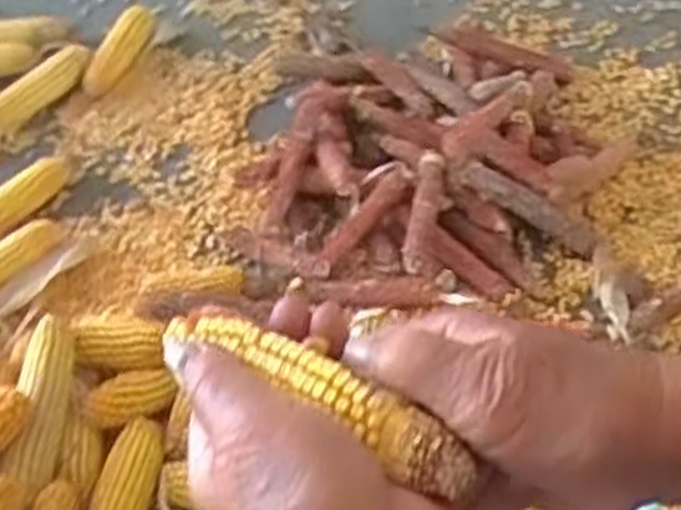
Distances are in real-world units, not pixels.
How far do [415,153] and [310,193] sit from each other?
12.7cm

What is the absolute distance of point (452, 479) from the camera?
1.030 ft

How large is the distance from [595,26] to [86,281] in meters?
0.72

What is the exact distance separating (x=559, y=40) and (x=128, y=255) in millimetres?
618

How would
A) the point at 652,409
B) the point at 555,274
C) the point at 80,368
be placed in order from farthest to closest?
the point at 555,274 → the point at 80,368 → the point at 652,409

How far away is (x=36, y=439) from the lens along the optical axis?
2.668ft

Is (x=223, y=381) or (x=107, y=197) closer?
(x=223, y=381)

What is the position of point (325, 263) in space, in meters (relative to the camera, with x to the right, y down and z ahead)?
(-0.016, 0.009, 0.977)

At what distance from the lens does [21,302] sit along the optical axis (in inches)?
39.71

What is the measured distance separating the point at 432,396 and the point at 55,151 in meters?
0.94

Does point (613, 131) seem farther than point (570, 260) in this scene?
Yes

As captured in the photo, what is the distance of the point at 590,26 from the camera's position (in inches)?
47.52

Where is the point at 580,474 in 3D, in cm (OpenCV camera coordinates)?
(8.2, 7.5, 31.5)

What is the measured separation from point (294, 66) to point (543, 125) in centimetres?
32.3

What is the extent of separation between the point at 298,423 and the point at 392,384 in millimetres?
46

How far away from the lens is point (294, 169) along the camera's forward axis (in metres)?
1.03

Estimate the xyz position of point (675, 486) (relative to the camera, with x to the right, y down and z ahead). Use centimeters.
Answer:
(11.9, 8.3, 32.8)

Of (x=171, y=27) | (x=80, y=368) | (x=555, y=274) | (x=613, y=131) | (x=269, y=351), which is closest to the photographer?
(x=269, y=351)

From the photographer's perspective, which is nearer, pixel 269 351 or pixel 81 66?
pixel 269 351

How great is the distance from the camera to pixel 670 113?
111.8 cm

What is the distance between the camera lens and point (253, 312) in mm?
966

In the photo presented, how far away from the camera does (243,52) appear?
1248mm

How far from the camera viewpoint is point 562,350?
320 millimetres
